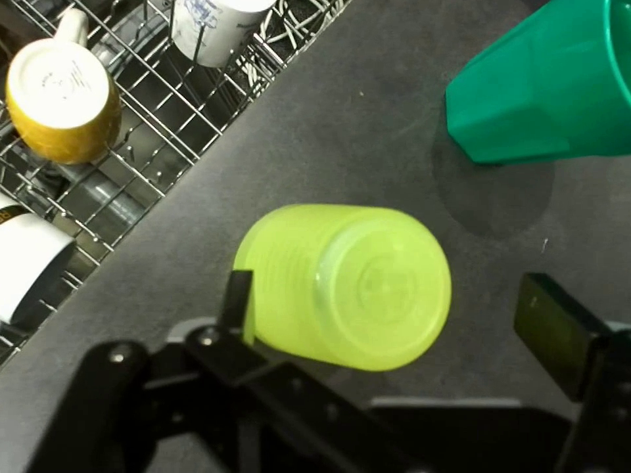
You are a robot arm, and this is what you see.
Distance of the surface at (223, 52) from camera < 30 cm?
No
Checking: how far is the surface at (3, 281) from the surface at (555, 186)?
I get 39.4 cm.
Need depth of the surface at (453, 137) from the camera.
It's about 28.1 cm away.
Which one is closer up, the surface at (553, 347) or the surface at (338, 163)?
The surface at (553, 347) is closer to the camera.
